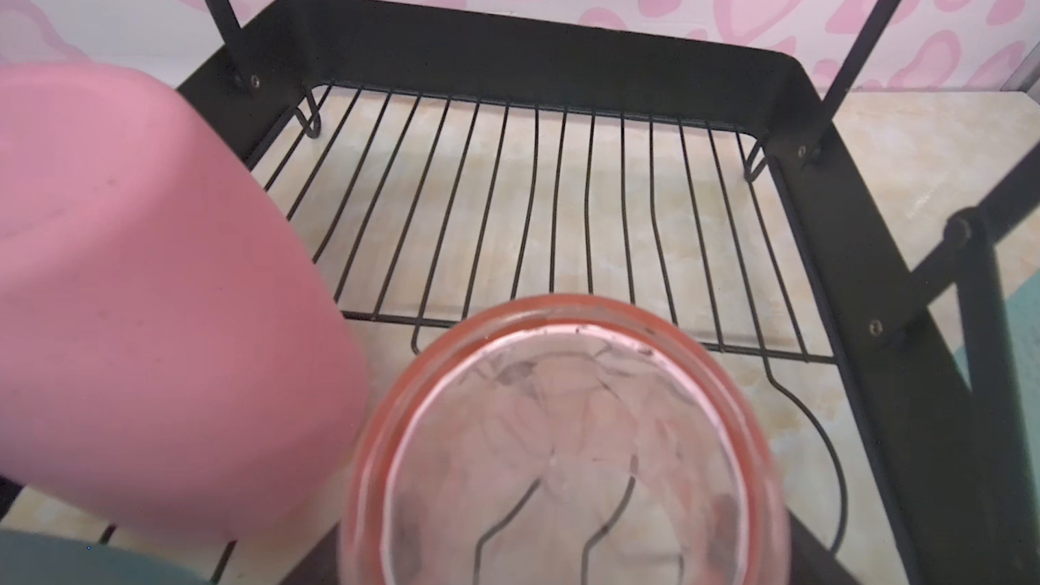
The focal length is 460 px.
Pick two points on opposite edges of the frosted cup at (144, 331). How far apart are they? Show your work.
Real span ≈ 10.1 cm
Edges: (144, 75), (144, 531)
Span in the image = 531 − 75 = 456 px
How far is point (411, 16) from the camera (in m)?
0.250
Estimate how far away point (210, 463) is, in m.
0.107
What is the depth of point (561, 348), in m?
0.082
